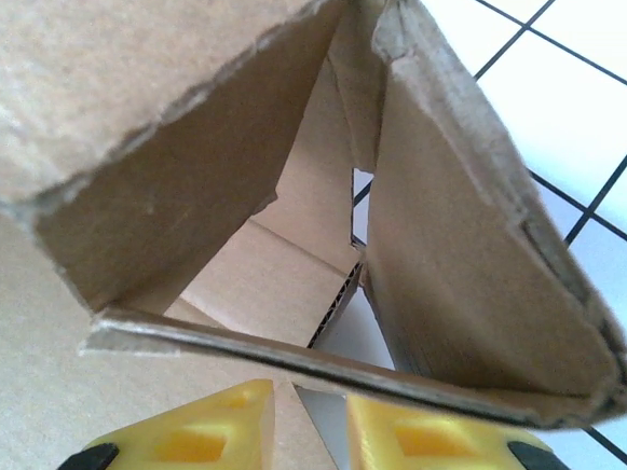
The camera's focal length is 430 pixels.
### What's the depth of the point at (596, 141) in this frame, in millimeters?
It's about 258 mm away.

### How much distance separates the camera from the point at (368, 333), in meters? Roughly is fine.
Estimated at 0.21 m.

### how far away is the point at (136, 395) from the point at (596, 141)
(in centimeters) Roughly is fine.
Around 29 cm, point to point.

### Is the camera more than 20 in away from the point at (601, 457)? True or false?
False

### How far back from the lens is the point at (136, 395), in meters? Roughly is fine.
Its depth is about 0.19 m.

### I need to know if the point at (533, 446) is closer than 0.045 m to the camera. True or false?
False

